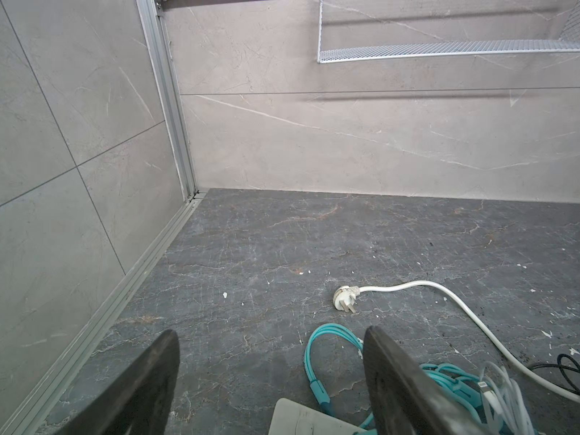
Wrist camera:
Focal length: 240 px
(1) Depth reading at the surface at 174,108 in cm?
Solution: 55.7
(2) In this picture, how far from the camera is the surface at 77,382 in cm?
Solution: 28.0
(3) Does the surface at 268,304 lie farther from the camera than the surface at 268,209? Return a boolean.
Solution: False
